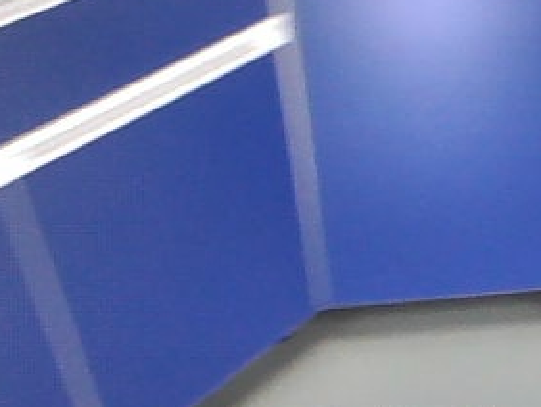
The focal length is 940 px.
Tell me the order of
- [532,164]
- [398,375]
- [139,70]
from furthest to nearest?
[398,375]
[532,164]
[139,70]

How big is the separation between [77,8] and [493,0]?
438mm

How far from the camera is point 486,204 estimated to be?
1156mm

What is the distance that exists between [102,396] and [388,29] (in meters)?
0.535

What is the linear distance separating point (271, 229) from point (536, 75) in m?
0.427

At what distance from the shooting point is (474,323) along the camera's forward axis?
1.554 m

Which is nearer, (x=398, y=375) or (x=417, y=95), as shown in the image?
(x=417, y=95)

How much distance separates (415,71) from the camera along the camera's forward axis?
40.63 inches

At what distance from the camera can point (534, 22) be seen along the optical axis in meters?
1.037

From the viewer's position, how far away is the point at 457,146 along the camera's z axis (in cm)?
107.2

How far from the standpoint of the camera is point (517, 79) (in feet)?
3.511

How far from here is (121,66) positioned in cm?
87.7

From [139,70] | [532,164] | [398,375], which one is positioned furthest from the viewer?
[398,375]

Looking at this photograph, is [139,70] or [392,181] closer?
[139,70]

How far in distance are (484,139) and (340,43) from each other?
0.205 metres

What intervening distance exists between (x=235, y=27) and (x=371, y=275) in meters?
0.437

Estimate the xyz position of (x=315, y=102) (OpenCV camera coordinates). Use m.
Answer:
(0.053, -0.117, 1.104)

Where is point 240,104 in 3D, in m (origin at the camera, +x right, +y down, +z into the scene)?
(-0.033, -0.111, 1.079)

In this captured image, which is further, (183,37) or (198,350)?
(198,350)

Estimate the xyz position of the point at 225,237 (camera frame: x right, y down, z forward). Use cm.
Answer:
(-5.7, 4.3, 122.3)

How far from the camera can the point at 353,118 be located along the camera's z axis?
1.093 m

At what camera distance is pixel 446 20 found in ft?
3.304

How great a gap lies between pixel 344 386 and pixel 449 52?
0.642m
